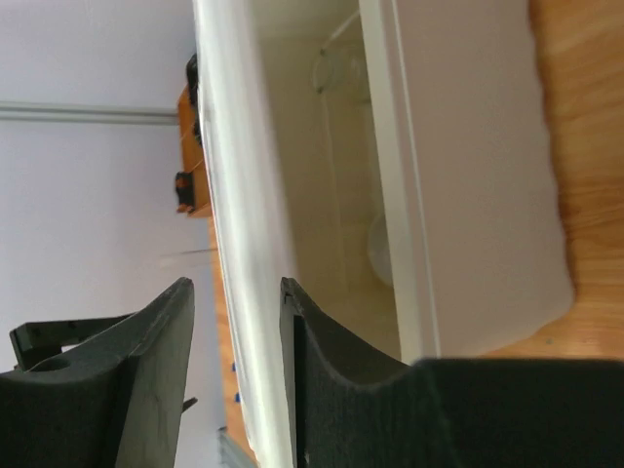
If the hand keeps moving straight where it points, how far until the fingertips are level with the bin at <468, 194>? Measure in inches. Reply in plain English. To be level with the bin at <468, 194>, the gripper must still advance 2.4 in.
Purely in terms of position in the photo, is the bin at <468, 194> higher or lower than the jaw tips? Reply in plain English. The bin at <468, 194> is higher in the photo.
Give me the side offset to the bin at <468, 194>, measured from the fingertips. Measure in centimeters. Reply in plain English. To be in line with the bin at <468, 194>, the fingertips should slide 10.9 cm right.
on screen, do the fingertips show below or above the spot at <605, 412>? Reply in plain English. The fingertips appear above the spot at <605, 412> in the photo.
